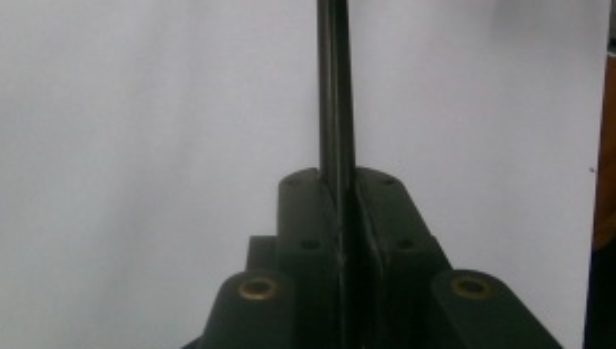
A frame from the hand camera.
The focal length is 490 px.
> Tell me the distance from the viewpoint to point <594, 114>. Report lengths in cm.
Approx. 22.3 cm.
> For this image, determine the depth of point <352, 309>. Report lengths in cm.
Approx. 9.2 cm.
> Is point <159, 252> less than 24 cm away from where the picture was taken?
Yes.
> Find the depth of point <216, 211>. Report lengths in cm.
Approx. 16.4 cm.
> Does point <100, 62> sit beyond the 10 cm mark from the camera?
Yes.
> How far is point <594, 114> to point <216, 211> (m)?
Approx. 0.174 m.
